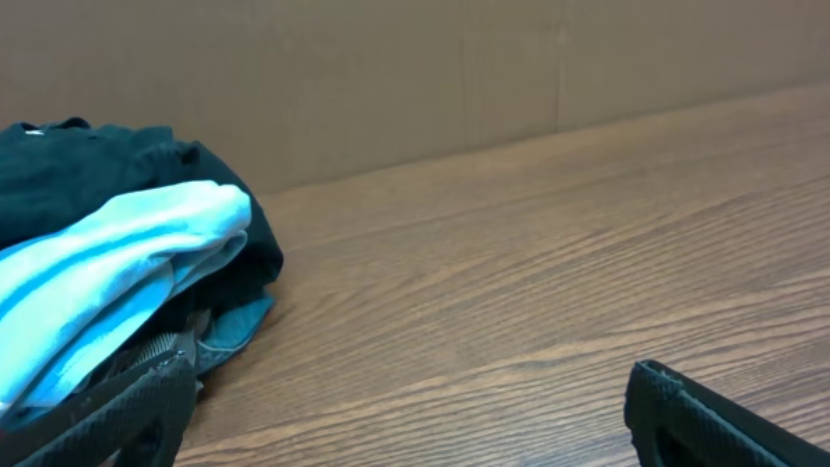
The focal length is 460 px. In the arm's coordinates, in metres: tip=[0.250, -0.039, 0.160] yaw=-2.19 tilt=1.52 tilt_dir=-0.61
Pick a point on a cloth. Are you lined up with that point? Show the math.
Cloth: at (66, 292)
Going straight down, the gripper lands: below the picture
Gap right in the picture ~ -0.187 m
Gap up in the picture ~ 0.117 m
Picture right, in the arm's axes = (cos(yaw), sin(yaw)) = (cos(-2.19), sin(-2.19)) = (-0.580, -0.814)
Picture up, in the arm's axes = (-sin(yaw), cos(yaw)) = (0.814, -0.580)
Move = gap right * picture right + gap up * picture up = -0.187 * (-0.580, -0.814) + 0.117 * (0.814, -0.580) = (0.204, 0.084) m
Target = tip + move = (0.250, -0.039) + (0.204, 0.084) = (0.454, 0.045) m
Distance to move = sqrt(0.204**2 + 0.084**2) = 0.221 m
Lined up (within 0.02 m)? 0.221 >= 0.02, so no
